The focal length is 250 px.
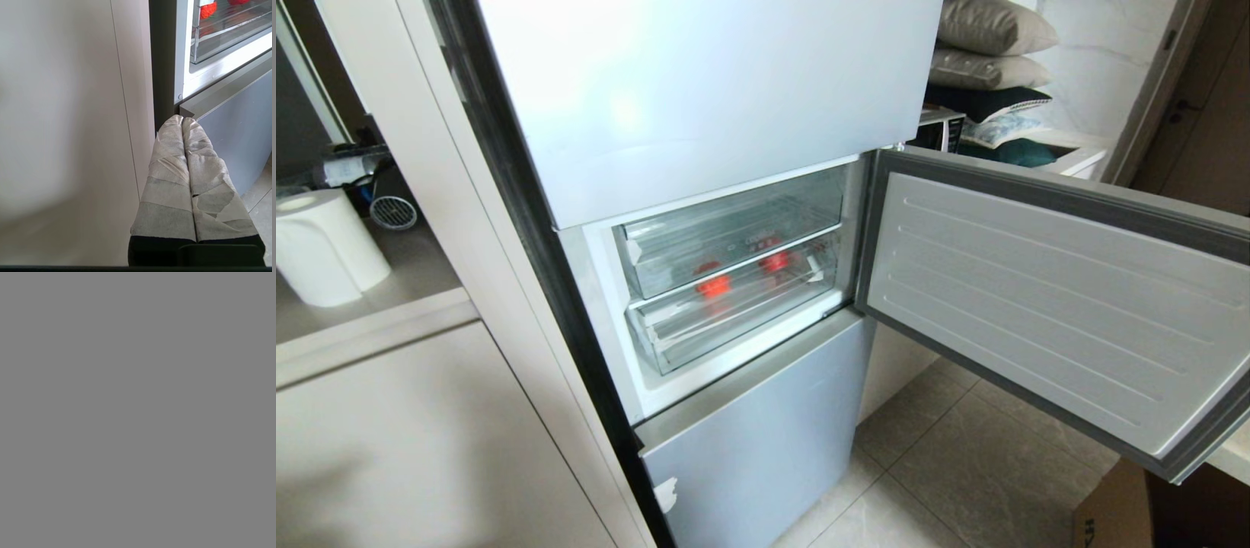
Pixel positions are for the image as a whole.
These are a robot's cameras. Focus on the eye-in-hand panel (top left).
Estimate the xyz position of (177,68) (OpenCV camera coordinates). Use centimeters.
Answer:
(7.6, -12.6, 46.2)

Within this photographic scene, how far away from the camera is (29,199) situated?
1.396ft

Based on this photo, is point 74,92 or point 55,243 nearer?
point 74,92

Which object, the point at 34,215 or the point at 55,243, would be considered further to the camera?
the point at 55,243

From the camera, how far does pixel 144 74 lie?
44.3 centimetres

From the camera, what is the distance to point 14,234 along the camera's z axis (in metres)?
0.45

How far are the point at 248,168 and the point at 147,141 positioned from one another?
1.989ft

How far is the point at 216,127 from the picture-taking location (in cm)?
54.6

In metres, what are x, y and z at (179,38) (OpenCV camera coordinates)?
(0.074, -0.168, 0.423)

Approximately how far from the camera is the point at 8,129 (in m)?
0.34

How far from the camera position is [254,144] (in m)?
0.83

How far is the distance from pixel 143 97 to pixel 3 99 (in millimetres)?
237

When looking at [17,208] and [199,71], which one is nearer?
[17,208]

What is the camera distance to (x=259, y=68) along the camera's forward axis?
59.8 cm

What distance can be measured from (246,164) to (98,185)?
24.30 inches

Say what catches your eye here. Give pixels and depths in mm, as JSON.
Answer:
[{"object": "grey bottom door", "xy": [250, 124], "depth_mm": 690}]

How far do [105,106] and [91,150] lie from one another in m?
0.09

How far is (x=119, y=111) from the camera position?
449 millimetres
